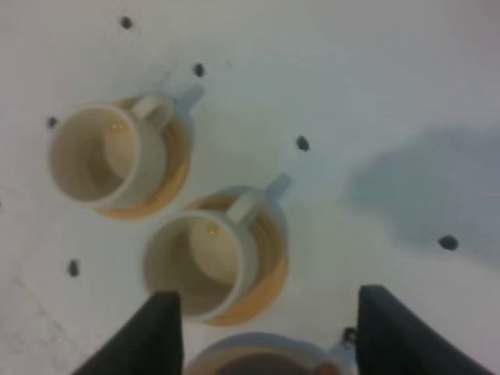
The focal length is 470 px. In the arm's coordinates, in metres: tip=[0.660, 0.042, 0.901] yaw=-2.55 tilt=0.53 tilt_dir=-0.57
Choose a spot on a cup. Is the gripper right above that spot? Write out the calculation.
Cup: at (108, 151)
Where the gripper would land: (306, 266)
Gap right in the image: about -0.116 m
Gap up in the image: about 0.066 m
Image right, in the arm's axes = (cos(yaw), sin(yaw)) = (cos(-2.55), sin(-2.55)) = (-0.830, -0.558)
Image up, in the arm's axes = (-sin(yaw), cos(yaw)) = (0.558, -0.830)
Move = gap right * image right + gap up * image up = -0.116 * (-0.830, -0.558) + 0.066 * (0.558, -0.830) = (0.133, 0.010) m
Target = tip + move = (0.660, 0.042) + (0.133, 0.010) = (0.793, 0.052) m
Distance to move = sqrt(0.133^2 + 0.010^2) = 0.133 m
Lined up (within 0.02 m)? 0.133 >= 0.02, so no
